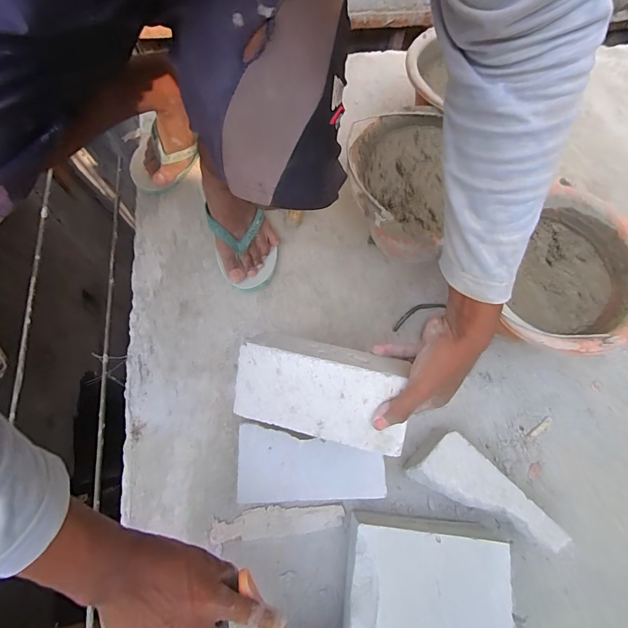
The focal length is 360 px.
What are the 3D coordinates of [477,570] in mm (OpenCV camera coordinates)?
(205, 321, 452)

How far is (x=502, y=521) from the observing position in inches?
21.40

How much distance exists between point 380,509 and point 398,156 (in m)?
0.548

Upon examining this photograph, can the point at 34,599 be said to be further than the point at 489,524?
Yes

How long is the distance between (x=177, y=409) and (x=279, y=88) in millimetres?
497

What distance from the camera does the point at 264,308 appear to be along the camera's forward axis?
25.03 inches

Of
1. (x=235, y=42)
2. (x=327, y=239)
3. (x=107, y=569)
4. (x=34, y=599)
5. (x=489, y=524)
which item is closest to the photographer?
(x=235, y=42)

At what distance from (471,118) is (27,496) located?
0.426 meters

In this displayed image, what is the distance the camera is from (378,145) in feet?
1.922

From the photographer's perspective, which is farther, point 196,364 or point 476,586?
point 196,364

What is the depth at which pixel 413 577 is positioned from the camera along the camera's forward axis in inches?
17.75

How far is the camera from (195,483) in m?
0.546

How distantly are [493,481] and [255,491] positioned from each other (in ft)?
1.051

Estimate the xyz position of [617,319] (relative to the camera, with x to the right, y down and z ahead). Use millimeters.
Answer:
(420, 8, 500)

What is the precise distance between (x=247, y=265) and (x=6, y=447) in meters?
0.427

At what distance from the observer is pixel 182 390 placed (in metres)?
0.586

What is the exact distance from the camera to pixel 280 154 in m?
0.254

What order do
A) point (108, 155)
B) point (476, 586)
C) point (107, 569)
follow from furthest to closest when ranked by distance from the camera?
point (108, 155)
point (476, 586)
point (107, 569)

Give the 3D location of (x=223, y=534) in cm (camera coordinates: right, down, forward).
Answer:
(-13.1, 31.8, 52.0)

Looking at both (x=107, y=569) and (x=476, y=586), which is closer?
(x=107, y=569)

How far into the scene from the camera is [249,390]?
420 mm

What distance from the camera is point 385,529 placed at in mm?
469

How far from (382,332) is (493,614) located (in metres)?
0.393
